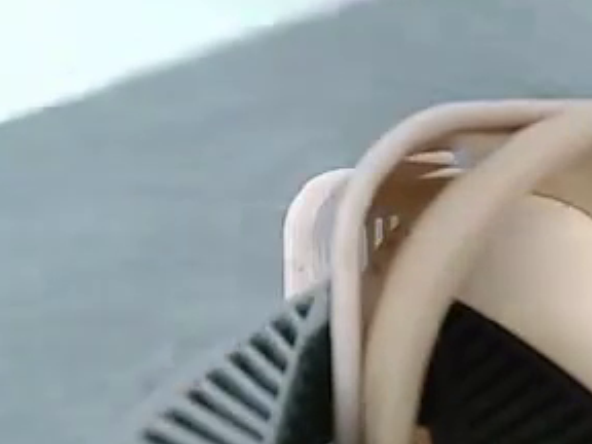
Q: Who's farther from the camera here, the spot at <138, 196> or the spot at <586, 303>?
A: the spot at <138, 196>
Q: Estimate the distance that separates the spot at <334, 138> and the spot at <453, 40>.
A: ~0.071 meters
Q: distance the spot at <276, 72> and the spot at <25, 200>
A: ~0.113 meters
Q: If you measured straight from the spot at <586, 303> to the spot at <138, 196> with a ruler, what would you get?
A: ~0.241 meters
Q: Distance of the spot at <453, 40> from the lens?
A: ~0.401 meters
